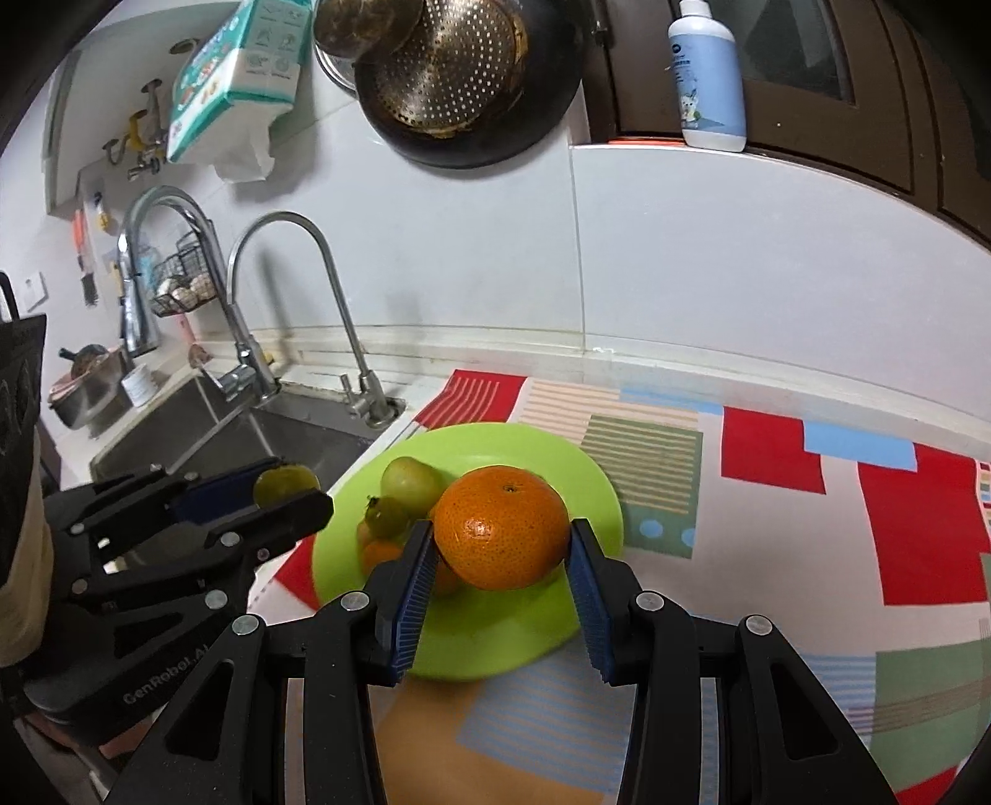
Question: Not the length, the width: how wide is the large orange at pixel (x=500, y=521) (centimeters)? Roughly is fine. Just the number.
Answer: 4

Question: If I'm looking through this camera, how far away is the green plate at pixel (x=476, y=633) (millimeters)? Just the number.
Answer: 198

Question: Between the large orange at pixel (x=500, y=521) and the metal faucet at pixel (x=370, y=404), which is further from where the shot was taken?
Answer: metal faucet

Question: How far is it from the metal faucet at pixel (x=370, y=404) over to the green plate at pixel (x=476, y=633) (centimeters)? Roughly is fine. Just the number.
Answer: 29

